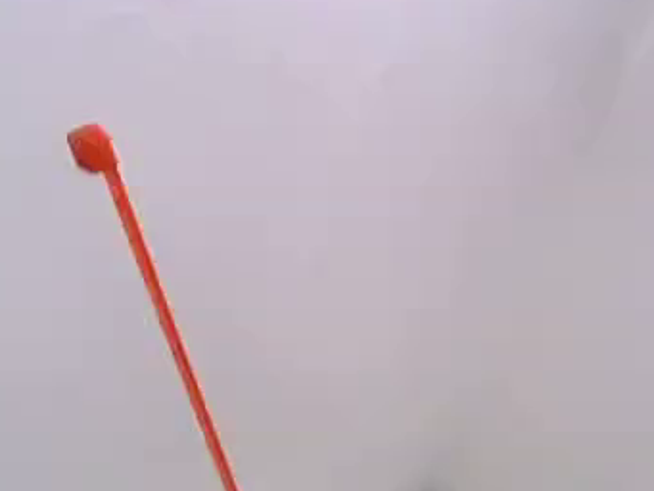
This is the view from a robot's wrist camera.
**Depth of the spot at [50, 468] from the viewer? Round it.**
52cm.

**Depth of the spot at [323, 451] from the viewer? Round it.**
79cm.

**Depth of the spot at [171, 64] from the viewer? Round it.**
45cm.

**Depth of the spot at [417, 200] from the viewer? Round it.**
72cm.

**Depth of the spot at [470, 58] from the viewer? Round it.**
69cm.

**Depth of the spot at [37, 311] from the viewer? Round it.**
45cm.

